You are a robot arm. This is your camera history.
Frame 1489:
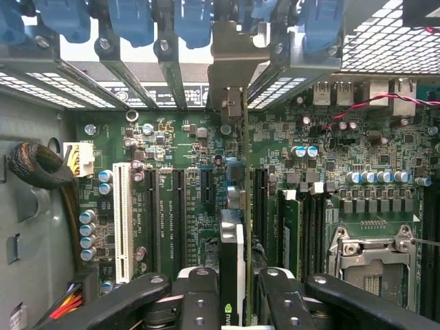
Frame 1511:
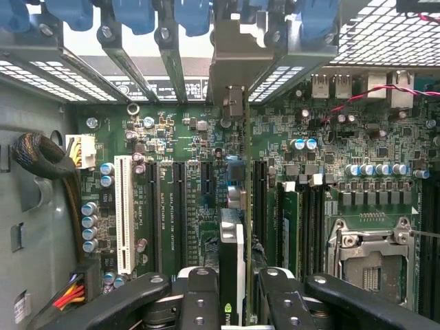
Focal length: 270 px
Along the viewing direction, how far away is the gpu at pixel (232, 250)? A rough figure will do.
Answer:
approx. 13 cm
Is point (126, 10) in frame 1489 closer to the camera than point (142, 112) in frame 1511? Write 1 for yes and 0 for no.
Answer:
1
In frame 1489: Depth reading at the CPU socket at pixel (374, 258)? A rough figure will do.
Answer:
approx. 22 cm
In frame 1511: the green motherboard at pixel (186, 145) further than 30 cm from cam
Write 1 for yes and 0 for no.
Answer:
0
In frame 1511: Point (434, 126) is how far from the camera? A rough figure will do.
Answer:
approx. 22 cm
